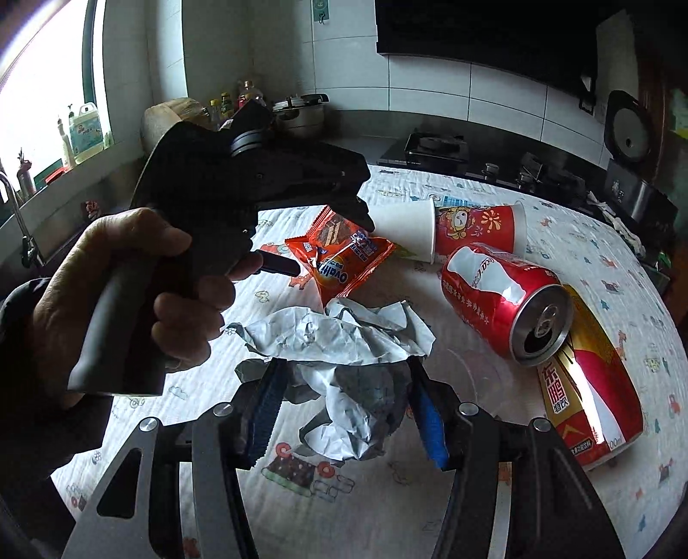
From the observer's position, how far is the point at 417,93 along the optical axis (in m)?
0.803

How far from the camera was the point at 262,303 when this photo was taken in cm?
25.1

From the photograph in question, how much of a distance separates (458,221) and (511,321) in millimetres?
137

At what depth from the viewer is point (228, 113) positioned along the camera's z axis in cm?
77.6

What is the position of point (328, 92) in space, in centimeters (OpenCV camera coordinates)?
(-6.5, -86.8, 90.7)

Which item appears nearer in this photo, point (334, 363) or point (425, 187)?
point (334, 363)

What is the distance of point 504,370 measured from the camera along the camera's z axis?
0.593 feet

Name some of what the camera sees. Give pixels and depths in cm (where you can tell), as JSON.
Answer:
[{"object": "stove", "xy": [434, 146], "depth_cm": 69.5}, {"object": "red cola can", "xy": [499, 293], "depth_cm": 13.6}, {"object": "gold-red can", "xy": [589, 387]}, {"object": "wrapper", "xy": [340, 258], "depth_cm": 23.2}]

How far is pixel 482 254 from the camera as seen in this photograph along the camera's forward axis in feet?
0.558

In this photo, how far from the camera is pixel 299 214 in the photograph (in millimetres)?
388

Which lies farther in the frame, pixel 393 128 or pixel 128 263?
pixel 393 128

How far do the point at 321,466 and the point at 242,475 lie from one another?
0.176 feet

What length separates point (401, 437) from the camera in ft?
0.502

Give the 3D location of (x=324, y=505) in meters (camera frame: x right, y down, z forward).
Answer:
(-0.011, 0.128, 0.122)

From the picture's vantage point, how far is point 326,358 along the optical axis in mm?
95

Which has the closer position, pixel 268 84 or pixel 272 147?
pixel 272 147

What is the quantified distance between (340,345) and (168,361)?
0.235 feet

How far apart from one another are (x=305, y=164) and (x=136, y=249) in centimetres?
9.9
